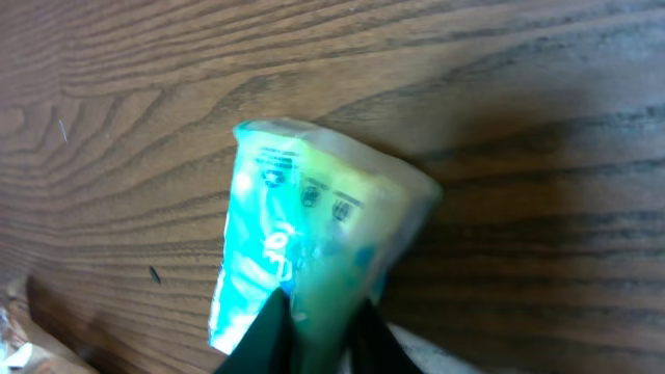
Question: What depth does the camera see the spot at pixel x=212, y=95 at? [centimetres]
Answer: About 12.2 centimetres from the camera.

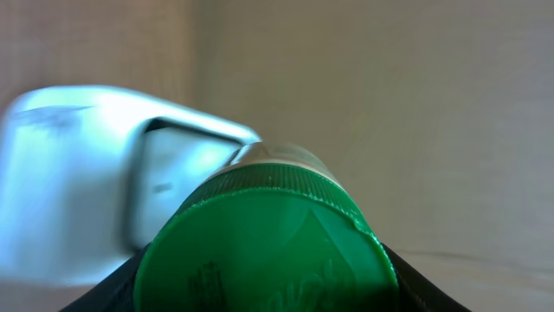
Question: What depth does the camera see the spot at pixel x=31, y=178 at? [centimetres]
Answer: About 12.6 centimetres from the camera.

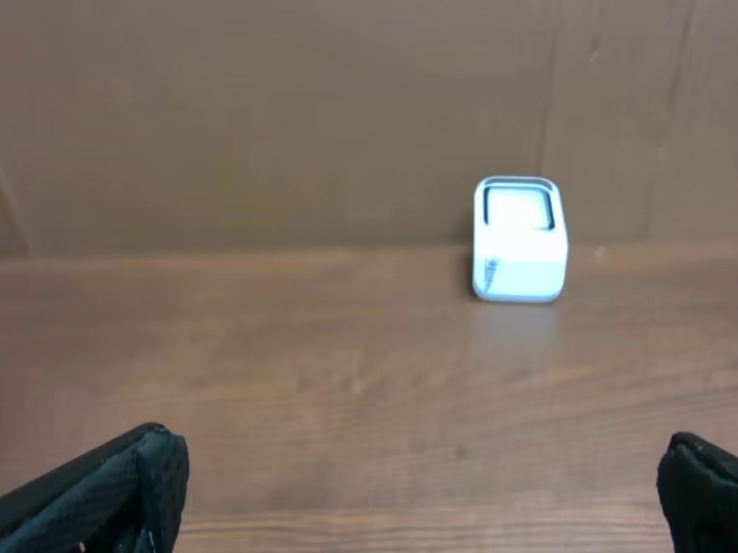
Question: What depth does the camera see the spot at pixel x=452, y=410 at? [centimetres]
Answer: About 35.5 centimetres from the camera.

